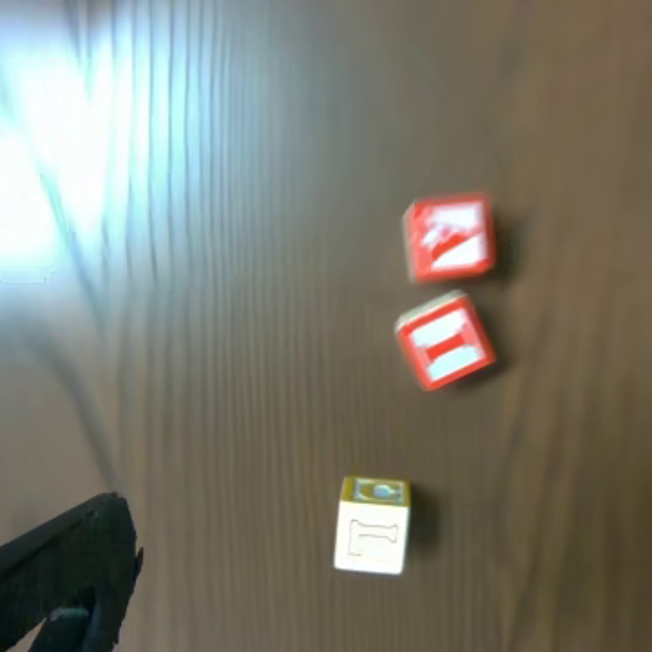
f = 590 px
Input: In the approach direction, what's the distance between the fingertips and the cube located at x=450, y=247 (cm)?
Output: 15.3 cm
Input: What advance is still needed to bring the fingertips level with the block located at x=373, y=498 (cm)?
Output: 12.6 cm
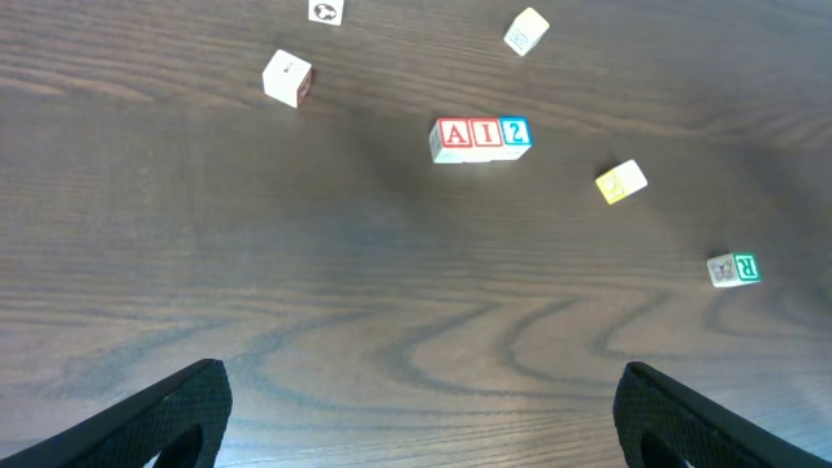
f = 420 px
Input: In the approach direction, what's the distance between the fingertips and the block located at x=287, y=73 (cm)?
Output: 30.2 cm
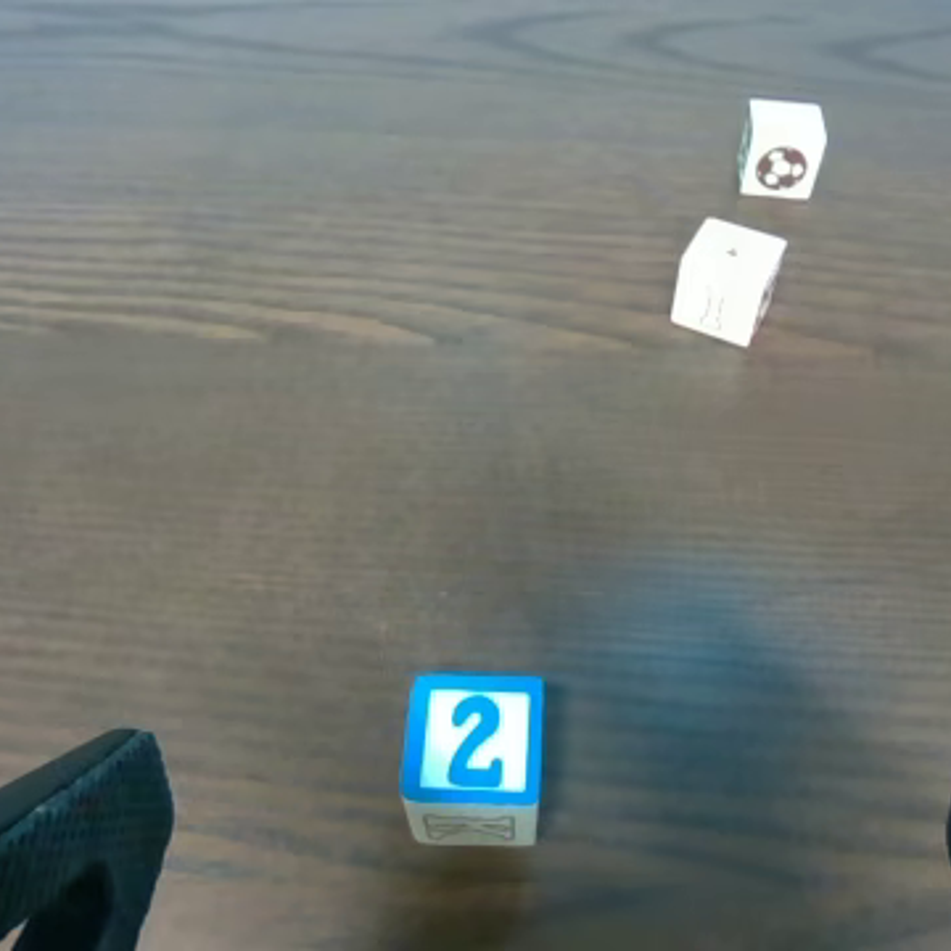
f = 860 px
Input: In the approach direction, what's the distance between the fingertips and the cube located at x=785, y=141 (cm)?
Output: 30.9 cm
